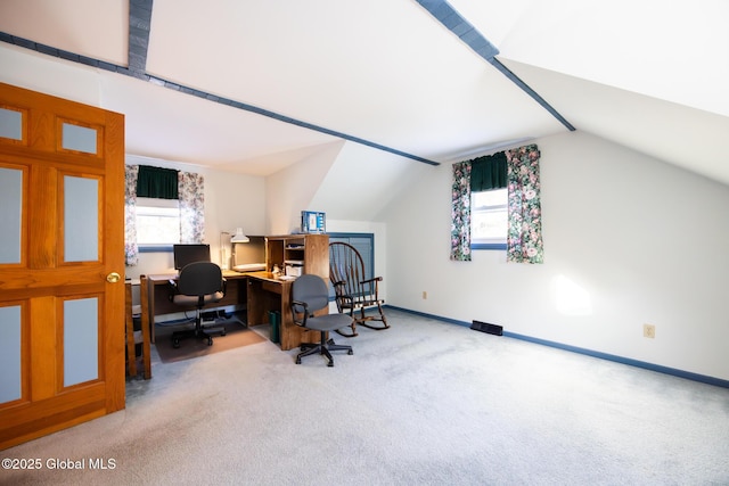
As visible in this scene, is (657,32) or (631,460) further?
(631,460)

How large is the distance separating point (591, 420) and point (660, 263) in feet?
5.54

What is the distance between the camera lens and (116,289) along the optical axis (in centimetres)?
201

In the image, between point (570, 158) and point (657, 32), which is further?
point (570, 158)

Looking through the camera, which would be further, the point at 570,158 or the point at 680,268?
the point at 570,158

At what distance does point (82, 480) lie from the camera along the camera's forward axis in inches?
57.1

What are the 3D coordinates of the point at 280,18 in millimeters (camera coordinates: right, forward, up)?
(-444, 1552, 1190)

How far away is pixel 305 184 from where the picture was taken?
414cm

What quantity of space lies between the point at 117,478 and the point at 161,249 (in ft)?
10.8

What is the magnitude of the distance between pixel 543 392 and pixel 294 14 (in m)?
3.09

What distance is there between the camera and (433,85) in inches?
88.0

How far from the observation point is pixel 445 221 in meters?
4.31

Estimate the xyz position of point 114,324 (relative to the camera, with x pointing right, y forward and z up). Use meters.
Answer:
(-1.71, 2.00, -0.56)

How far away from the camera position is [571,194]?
3.17 meters

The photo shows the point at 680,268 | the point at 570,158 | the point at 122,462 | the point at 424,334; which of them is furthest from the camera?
the point at 424,334

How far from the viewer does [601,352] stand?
9.76 feet

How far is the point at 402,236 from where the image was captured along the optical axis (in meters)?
4.95

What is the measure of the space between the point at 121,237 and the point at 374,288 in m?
3.50

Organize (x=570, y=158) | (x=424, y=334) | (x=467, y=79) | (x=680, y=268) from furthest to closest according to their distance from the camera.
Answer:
(x=424, y=334), (x=570, y=158), (x=680, y=268), (x=467, y=79)

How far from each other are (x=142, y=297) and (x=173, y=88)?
178 centimetres

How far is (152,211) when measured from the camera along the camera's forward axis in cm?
409

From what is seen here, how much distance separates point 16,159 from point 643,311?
487cm

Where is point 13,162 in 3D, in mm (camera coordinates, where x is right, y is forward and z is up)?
(-2021, 1683, 465)
